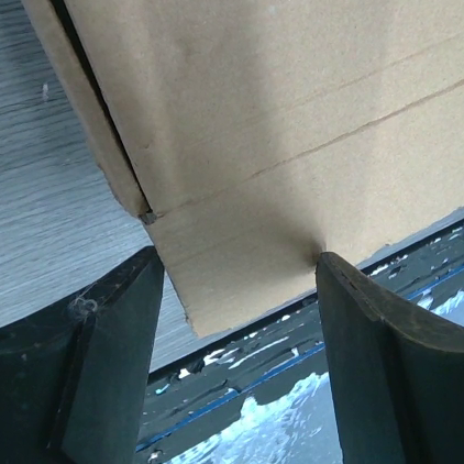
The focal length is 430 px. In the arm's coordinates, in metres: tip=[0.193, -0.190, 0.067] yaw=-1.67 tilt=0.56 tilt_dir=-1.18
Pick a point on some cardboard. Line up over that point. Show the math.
Cardboard: at (313, 95)
Where the gripper would land: (236, 251)
Gap right in the image: about 0.017 m
Gap up in the image: about 0.057 m
Image right, in the arm's axes = (cos(yaw), sin(yaw)) = (cos(-1.67), sin(-1.67)) = (-0.099, -0.995)
Image up, in the arm's axes = (-sin(yaw), cos(yaw)) = (0.995, -0.099)
Move = gap right * image right + gap up * image up = 0.017 * (-0.099, -0.995) + 0.057 * (0.995, -0.099) = (0.055, -0.023) m
New position = tip + move = (0.193, -0.190) + (0.055, -0.023) = (0.248, -0.213) m
Length of the move = sqrt(0.055^2 + (-0.023)^2) = 0.060 m
Already lined up (within 0.02 m)? 0.060 >= 0.02, so no
